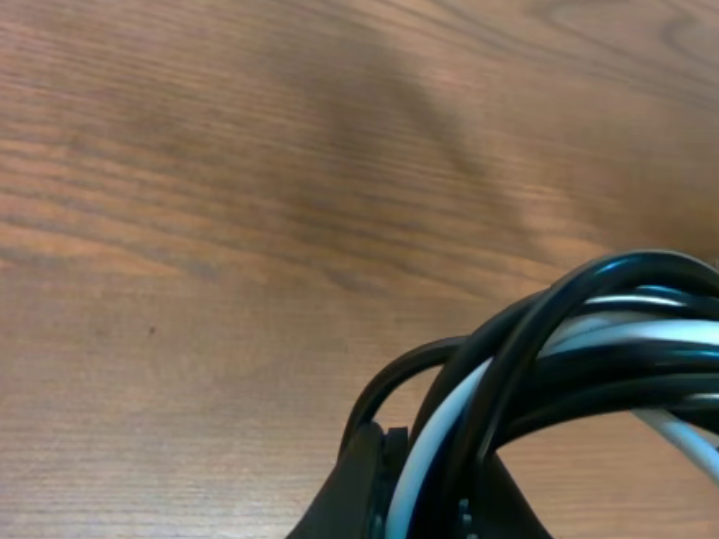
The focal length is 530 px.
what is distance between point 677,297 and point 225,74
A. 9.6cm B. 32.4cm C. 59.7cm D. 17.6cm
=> B.
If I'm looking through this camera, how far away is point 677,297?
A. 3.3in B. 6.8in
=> A.
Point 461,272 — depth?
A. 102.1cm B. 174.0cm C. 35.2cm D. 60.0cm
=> C.
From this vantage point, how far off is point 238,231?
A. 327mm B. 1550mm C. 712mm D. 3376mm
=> A.
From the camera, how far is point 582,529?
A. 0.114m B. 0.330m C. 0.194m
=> B.
